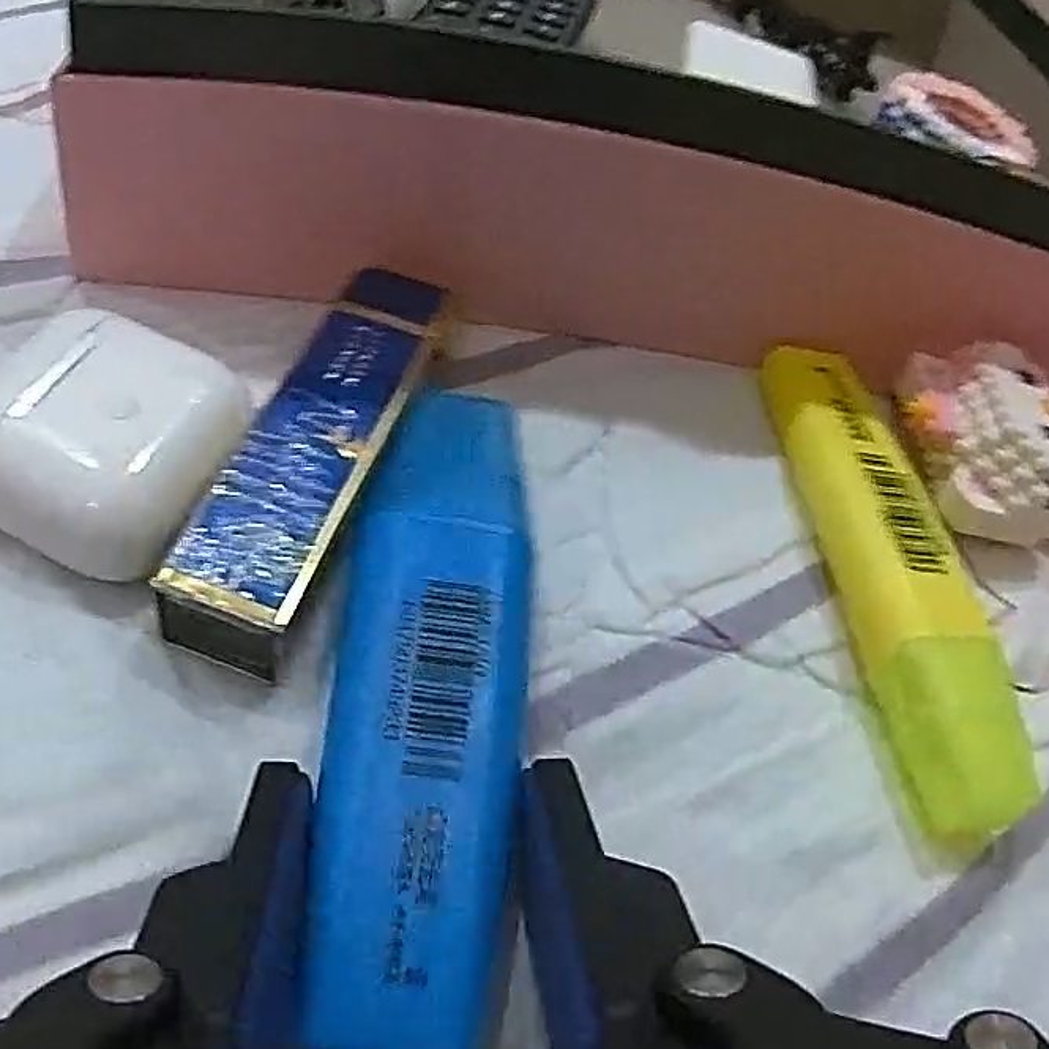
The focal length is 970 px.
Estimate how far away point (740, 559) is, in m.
0.160
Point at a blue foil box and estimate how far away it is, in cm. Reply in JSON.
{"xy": [248, 552], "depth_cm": 13.2}
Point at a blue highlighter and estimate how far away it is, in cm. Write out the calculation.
Location: (423, 739)
Edges: (326, 719), (521, 741)
Size in pixels = √((521 − 326)² + (741 − 719)²) = 196 px
True size ≈ 2.4 cm
Depth = focal length × true size / size in pixels = 970 × 2.4 / 196 = 11.9 cm
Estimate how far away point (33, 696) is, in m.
0.126
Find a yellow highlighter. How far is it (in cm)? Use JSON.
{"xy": [922, 638], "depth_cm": 13.9}
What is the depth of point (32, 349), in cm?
14.4
